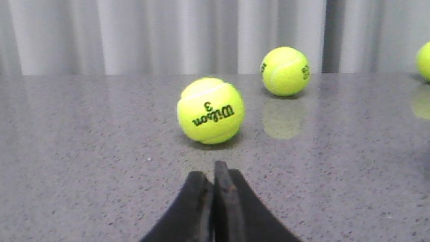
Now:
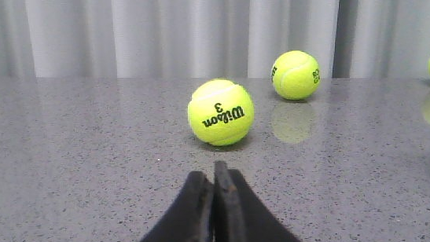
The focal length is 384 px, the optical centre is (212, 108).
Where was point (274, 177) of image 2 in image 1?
[266, 176]
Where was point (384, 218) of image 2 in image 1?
[375, 214]
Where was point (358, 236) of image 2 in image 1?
[349, 233]
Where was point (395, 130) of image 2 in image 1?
[385, 126]
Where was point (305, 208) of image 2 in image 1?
[296, 206]
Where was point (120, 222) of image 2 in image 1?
[110, 224]
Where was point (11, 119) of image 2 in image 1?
out of view
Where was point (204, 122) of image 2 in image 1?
[194, 121]
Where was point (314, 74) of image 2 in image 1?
[304, 70]
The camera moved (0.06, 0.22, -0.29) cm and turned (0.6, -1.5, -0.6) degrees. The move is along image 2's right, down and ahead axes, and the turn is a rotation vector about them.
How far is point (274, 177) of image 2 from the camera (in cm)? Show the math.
In image 1: (266, 176)
Lens distortion: small
Corrected for the turn = (266, 176) rotated by (-0.6, 1.5, 0.6) degrees = (276, 181)
Parallax in y = 181 - 177 = 4 px, too small to triangulate
Depth ≈ 33.7 cm
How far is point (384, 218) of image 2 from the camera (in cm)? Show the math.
In image 1: (375, 214)
Lens distortion: small
Corrected for the turn = (375, 214) rotated by (-0.6, 1.5, 0.6) degrees = (386, 221)
Parallax in y = 221 - 218 = 3 px, too small to triangulate
Depth ≈ 27.9 cm
